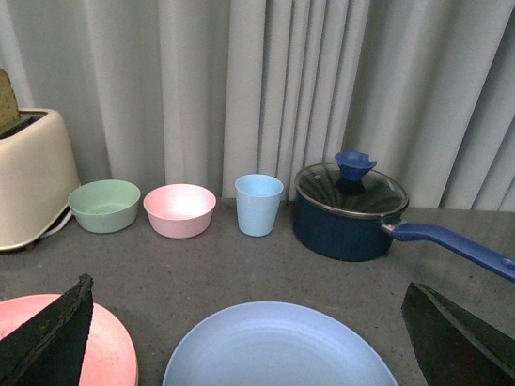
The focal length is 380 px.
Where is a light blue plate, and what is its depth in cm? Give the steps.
Pixel: (280, 368)
Endpoints: (167, 365), (386, 365)
Apparent size = 386 - 167 = 219 px
Real size ≈ 21.6 cm
Distance from the camera = focal length · real size / apparent size = 380 · 21.6 / 219 = 37.5 cm
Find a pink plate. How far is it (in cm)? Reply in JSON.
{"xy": [112, 349], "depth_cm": 38.4}
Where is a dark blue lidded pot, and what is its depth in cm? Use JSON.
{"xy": [348, 212], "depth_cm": 50.8}
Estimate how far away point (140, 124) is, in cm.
67.3
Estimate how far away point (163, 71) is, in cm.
59.3
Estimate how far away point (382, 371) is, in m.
0.367
